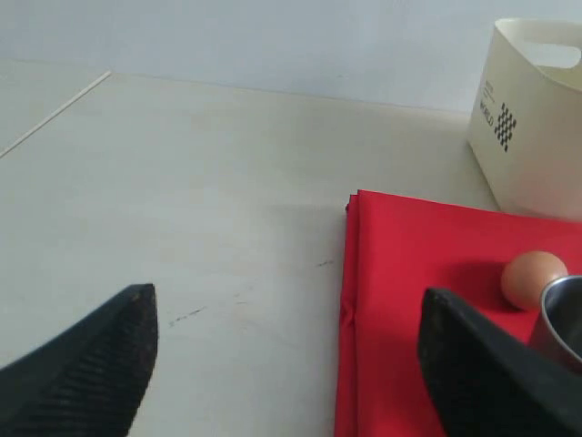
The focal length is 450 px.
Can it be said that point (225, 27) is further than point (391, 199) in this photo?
Yes

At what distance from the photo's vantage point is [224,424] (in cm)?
27.1

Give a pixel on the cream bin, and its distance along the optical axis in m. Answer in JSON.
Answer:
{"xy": [536, 118], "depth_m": 0.388}

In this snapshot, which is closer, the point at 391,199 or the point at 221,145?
the point at 391,199

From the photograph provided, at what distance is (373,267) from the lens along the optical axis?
336 mm

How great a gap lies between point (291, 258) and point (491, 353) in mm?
308

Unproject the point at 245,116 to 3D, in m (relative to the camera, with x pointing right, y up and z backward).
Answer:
(-0.059, 0.111, -0.611)

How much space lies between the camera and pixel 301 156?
53.5 centimetres

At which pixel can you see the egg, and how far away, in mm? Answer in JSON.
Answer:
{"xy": [533, 278], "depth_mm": 316}

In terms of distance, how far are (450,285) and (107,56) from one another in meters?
0.616

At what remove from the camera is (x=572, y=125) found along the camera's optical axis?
0.363 m

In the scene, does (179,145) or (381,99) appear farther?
(381,99)

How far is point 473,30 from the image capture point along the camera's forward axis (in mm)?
596

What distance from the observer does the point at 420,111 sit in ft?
2.153

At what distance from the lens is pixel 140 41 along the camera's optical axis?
2.234 feet

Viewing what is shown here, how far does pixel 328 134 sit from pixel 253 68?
0.179 meters

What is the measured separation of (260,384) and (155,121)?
400mm

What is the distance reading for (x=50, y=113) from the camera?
1.927ft

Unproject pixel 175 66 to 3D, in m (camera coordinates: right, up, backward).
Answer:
(-0.176, 0.204, -0.695)
